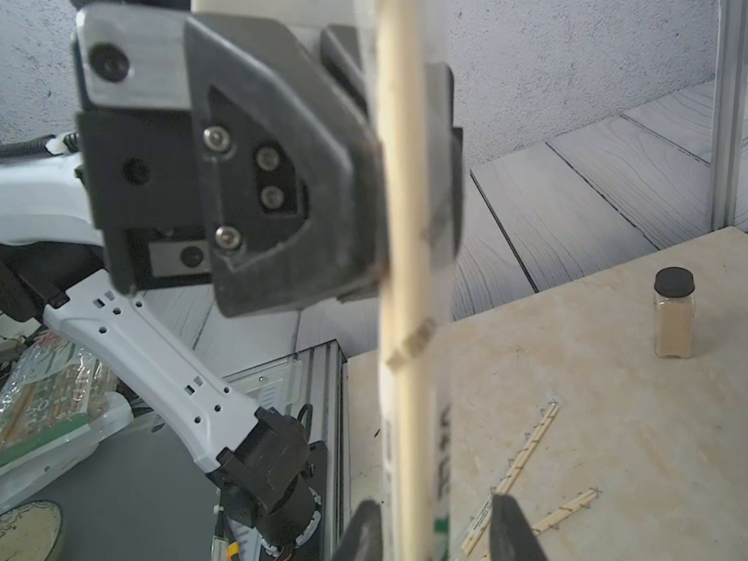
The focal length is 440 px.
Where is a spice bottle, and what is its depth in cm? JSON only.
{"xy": [674, 279], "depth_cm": 51.6}
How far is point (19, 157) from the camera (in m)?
0.30
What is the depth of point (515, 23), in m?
0.58
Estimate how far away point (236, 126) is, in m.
0.10
